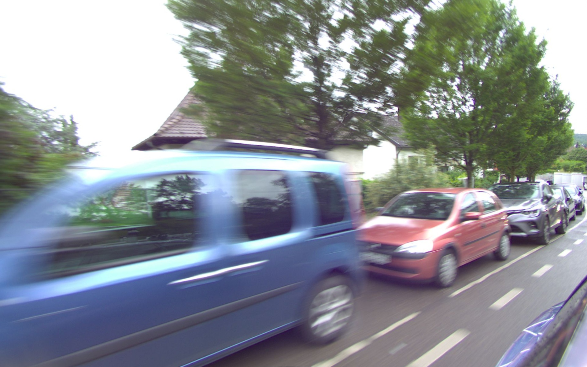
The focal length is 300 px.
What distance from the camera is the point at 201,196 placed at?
2.17 m

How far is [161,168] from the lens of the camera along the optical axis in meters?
2.07

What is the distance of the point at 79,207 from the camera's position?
5.85 ft

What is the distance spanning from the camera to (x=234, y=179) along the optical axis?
2320 mm

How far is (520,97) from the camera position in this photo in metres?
12.2

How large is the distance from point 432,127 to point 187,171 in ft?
43.5

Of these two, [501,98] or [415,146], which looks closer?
[501,98]

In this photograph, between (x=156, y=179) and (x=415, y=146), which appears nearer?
(x=156, y=179)

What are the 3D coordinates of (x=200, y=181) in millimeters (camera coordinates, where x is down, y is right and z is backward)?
(13, -653, -2230)

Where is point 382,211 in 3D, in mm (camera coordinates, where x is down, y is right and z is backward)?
(584, 1797, -5911)

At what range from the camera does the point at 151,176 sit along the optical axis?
2.02m

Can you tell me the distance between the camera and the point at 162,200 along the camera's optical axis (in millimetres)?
2086

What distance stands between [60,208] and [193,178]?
0.80 metres

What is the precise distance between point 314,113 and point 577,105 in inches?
703

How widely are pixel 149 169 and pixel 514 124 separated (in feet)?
47.8

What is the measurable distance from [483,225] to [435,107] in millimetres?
7383

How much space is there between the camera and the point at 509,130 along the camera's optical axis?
11577 millimetres

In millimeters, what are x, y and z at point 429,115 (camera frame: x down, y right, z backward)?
(-2706, 6048, -13136)

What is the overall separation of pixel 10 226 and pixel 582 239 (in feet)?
37.9

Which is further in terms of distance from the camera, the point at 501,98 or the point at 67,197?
the point at 501,98

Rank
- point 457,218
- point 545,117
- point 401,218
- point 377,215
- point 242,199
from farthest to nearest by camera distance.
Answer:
point 545,117
point 377,215
point 401,218
point 457,218
point 242,199

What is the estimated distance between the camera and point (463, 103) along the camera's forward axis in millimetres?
11695

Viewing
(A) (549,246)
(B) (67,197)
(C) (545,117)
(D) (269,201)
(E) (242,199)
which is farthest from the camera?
(C) (545,117)
